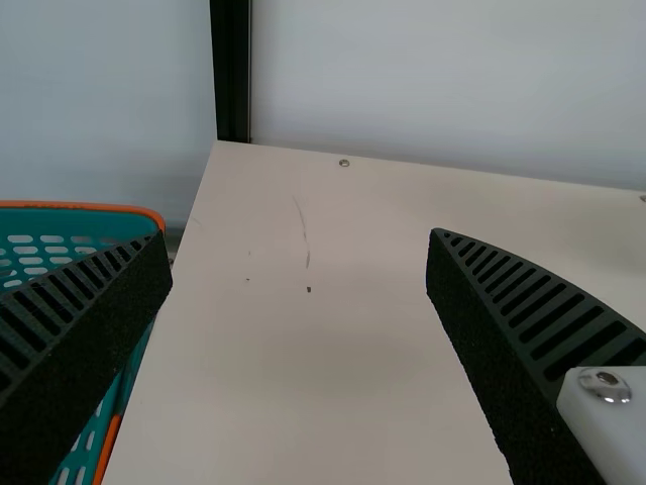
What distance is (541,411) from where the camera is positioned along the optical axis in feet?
0.217

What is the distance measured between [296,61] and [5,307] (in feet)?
1.529

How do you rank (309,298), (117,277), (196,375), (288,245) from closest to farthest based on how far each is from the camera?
(117,277) → (196,375) → (309,298) → (288,245)

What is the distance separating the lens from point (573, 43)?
47.3cm

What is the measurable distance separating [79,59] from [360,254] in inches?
16.51

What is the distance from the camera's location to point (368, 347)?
1.120 ft

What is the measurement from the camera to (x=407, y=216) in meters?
0.463

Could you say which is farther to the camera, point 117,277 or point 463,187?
point 463,187

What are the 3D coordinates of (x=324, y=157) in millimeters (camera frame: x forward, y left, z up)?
(523, -2, 105)

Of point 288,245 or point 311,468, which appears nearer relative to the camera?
point 311,468

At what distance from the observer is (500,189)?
0.529m

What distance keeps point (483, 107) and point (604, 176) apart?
253 mm

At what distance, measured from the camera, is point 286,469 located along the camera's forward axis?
0.881 ft

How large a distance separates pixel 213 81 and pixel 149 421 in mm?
398

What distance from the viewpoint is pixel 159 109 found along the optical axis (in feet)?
1.733

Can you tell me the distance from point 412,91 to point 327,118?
11.8cm

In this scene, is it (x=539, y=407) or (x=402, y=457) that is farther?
(x=402, y=457)

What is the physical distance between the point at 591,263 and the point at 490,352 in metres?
0.462

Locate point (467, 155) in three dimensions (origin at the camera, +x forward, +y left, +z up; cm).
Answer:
(58.6, -21.6, 12.1)

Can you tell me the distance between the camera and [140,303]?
113 mm

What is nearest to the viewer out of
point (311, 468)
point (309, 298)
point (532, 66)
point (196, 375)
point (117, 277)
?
point (117, 277)

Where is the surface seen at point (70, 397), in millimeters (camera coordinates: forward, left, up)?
(84, 55, -35)

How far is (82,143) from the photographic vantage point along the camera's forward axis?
1.858 feet
